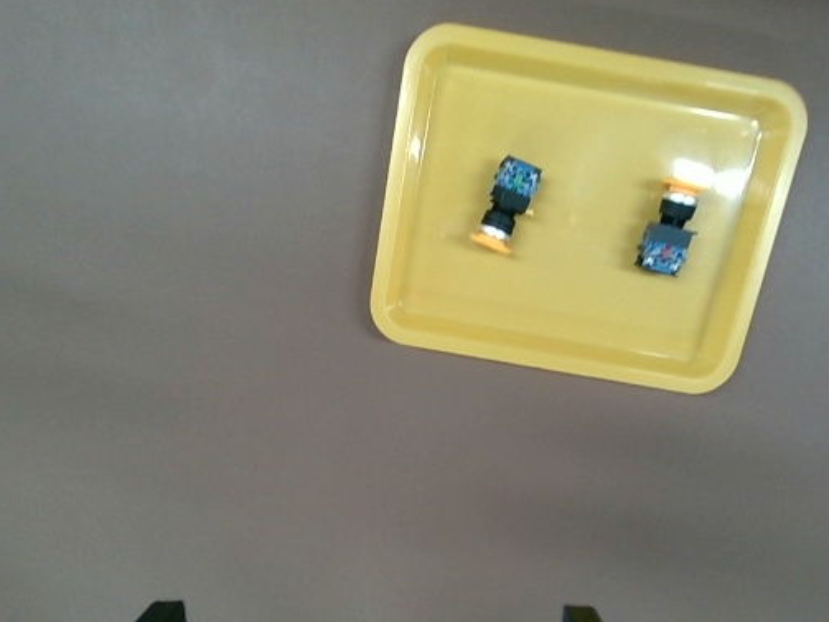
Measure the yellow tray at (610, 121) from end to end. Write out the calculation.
True size ≈ 33.4 cm
Edges: (390, 177), (771, 243)
Size in pixels = √((771 - 390)² + (243 - 177)²) = 387 px
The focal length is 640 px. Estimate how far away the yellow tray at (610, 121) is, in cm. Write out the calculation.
Distance from the camera = focal length × true size / size in pixels = 640 × 33.4 / 387 = 55.2 cm
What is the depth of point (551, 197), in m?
0.566
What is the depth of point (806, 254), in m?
0.567
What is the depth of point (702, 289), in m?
0.580
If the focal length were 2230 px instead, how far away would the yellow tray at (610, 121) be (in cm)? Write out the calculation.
Distance from the camera = focal length × true size / size in pixels = 2230 × 33.4 / 387 = 192.5 cm
